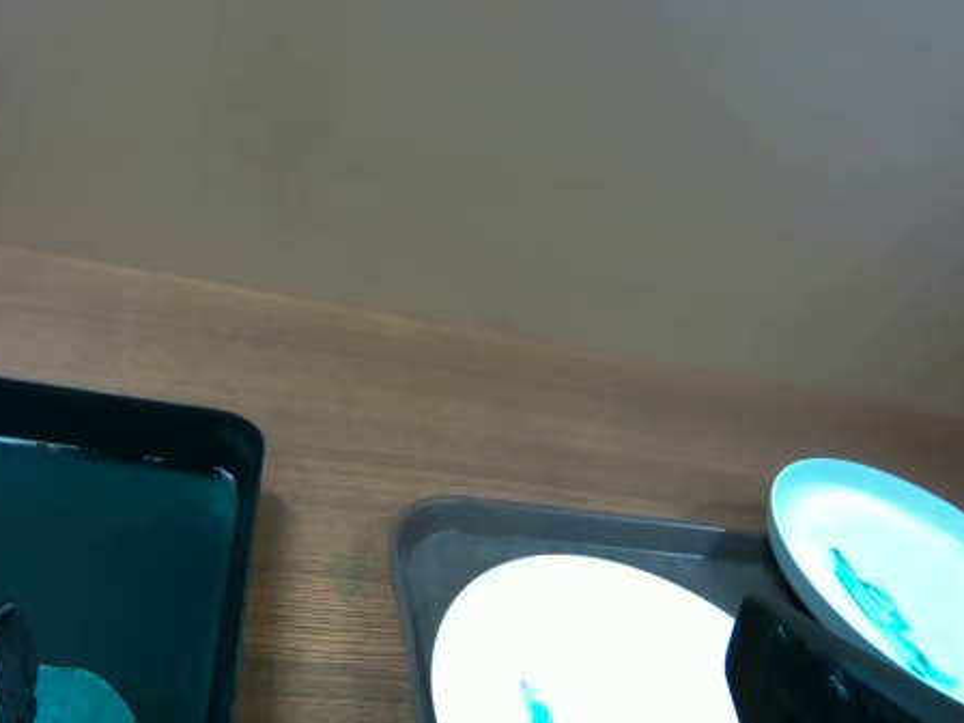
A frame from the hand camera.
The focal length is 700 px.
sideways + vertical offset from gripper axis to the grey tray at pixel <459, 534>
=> 1.7 inches right; 6.6 inches down
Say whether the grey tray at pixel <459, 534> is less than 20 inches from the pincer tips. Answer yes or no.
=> Yes
